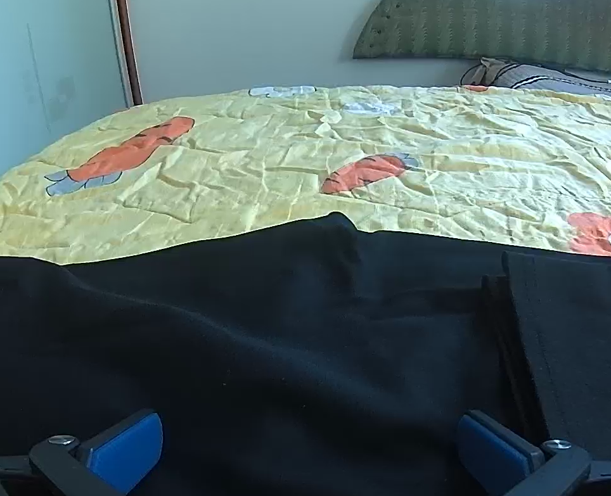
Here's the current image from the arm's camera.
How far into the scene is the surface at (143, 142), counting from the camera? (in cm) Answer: About 50.3cm from the camera.
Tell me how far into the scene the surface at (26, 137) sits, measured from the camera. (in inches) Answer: Around 38.0in.
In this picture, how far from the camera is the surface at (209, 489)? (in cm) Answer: The camera is 12.5cm from the surface at (209, 489).
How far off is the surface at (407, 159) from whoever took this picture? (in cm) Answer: Its depth is about 39.0cm.
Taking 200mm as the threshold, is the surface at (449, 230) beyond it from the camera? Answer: Yes.
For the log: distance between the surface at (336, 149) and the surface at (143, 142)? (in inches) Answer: Best guess: 8.8in.
